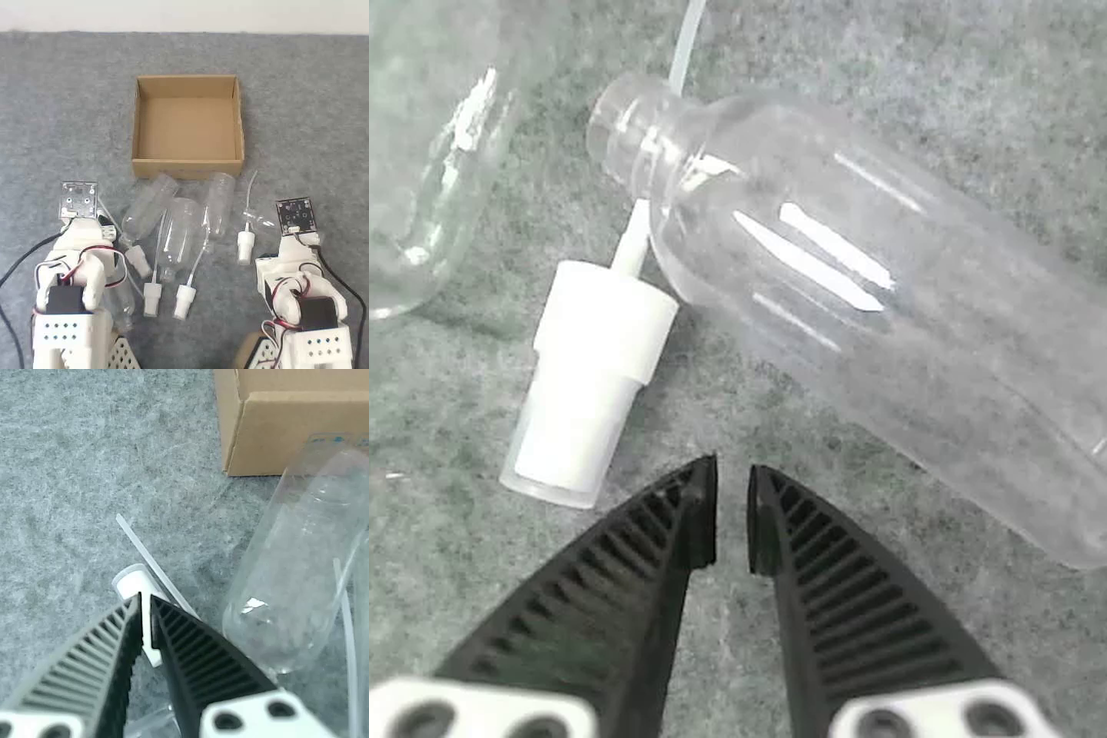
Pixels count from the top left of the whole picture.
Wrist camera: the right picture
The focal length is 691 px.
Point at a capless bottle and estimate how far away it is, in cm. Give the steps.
Position in the image: (919, 353)
Edges: (830, 400), (965, 196)
Apparent span = √((965 − 830)² + (400 − 196)²) = 245 px
Physical span ≈ 5.2 cm
Distance from the camera = focal length × physical span ÷ apparent span = 691 × 5.2 ÷ 245 = 14.7 cm
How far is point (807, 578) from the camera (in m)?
0.103
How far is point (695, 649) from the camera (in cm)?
13.8
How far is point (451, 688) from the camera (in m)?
0.076
